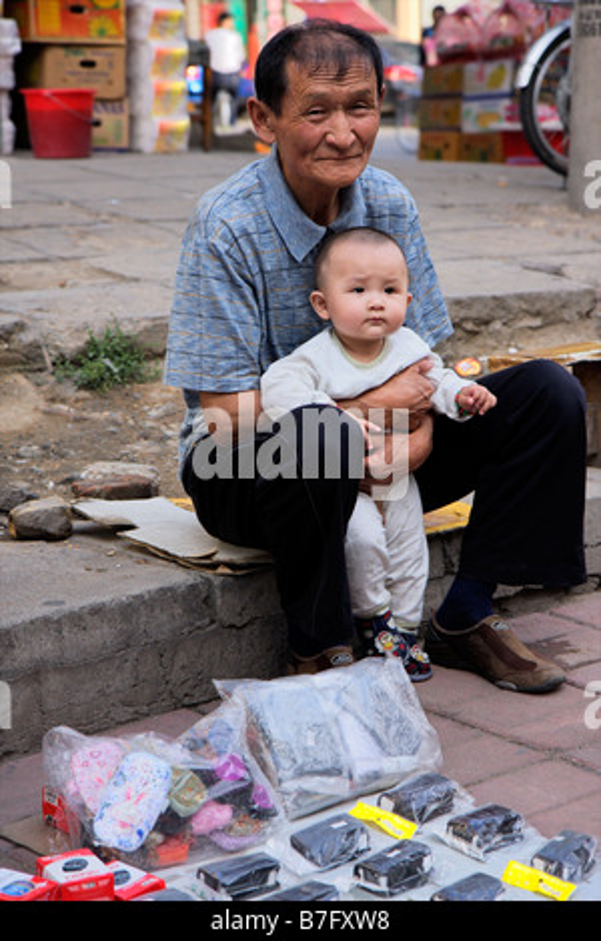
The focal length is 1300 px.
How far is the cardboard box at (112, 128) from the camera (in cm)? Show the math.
Endpoints: (110, 100), (110, 151)
Physical size ≈ 33.7 cm
Size in the image = 151 - 100 = 51 px
Depth = focal length × physical size / size in the image = 1300 × 33.7 / 51 = 859.0 cm
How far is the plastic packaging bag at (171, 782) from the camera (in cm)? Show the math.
Endpoints: (62, 813), (268, 783)
Physical size ≈ 32.9 cm
Size in the image = √((268 - 62)² + (813 - 783)²) = 208 px
Depth = focal length × physical size / size in the image = 1300 × 32.9 / 208 = 205.6 cm
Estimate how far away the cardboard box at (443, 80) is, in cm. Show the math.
Endpoints: (422, 80), (463, 80)
Physical size ≈ 31.1 cm
Size in the image = 463 - 422 = 41 px
Depth = focal length × physical size / size in the image = 1300 × 31.1 / 41 = 986.1 cm
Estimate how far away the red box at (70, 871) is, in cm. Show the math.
Endpoints: (38, 874), (113, 874)
Physical size ≈ 10.5 cm
Size in the image = 113 - 38 = 75 px
Depth = focal length × physical size / size in the image = 1300 × 10.5 / 75 = 182.0 cm
